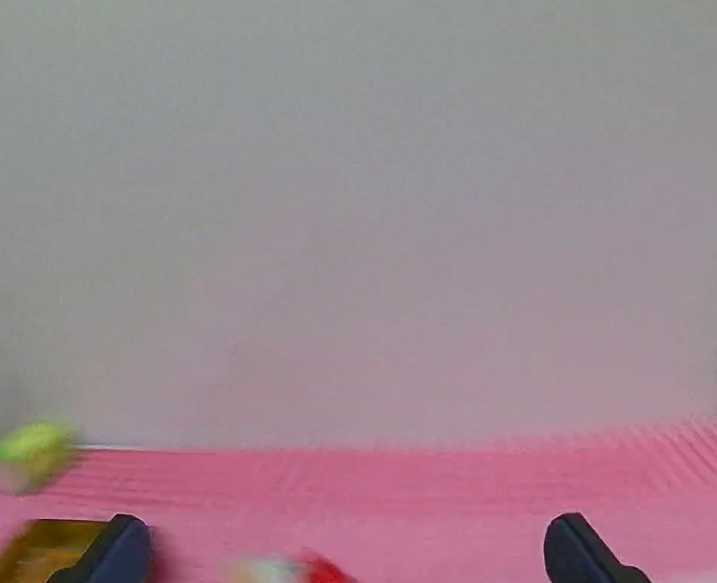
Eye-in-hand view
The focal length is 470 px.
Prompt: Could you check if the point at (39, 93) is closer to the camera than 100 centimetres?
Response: yes

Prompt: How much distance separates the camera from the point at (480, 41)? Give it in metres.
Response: around 0.518 metres

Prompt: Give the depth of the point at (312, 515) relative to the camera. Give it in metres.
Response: around 0.438 metres

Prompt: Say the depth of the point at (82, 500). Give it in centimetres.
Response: around 47.9 centimetres

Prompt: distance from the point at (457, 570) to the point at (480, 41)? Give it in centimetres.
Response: around 58.6 centimetres

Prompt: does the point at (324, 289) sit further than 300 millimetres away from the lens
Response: yes

